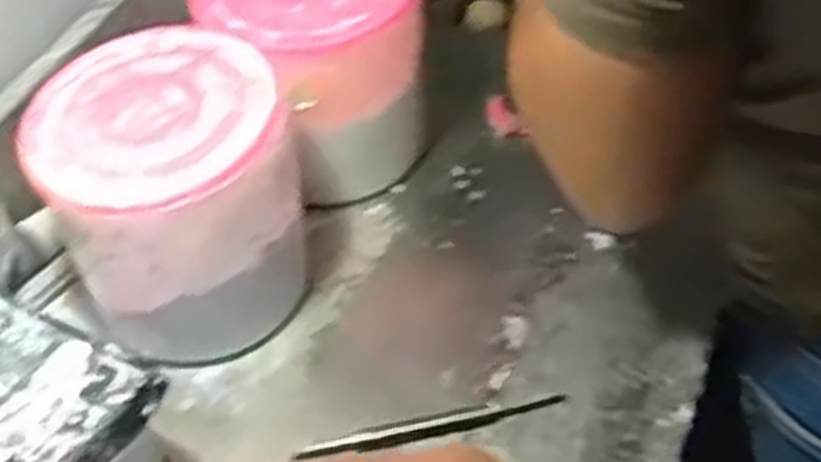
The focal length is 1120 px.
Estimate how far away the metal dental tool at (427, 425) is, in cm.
68.6
